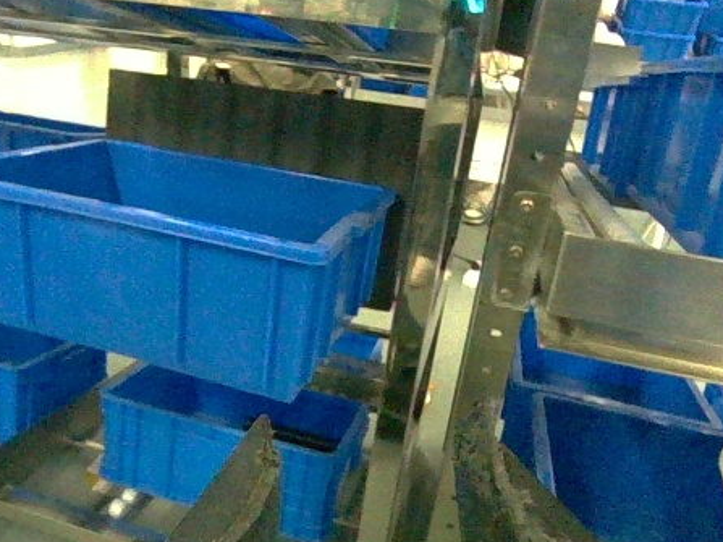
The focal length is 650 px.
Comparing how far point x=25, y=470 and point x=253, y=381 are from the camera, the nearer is point x=253, y=381.
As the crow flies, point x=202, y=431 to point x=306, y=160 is 44.2 cm.
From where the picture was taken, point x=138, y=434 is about 102.1 cm away.
